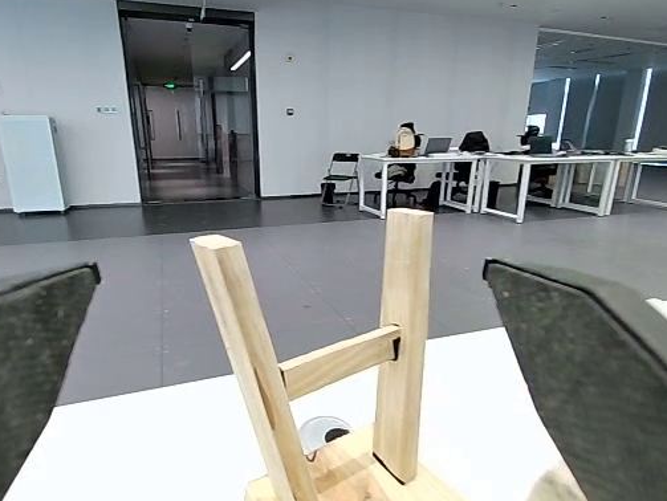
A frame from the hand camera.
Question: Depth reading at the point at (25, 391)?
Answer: 76 millimeters

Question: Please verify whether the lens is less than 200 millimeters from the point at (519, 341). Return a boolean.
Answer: true

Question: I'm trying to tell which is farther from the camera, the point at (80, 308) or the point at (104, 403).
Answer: the point at (104, 403)

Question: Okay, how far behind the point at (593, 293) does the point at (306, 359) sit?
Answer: 190 millimeters

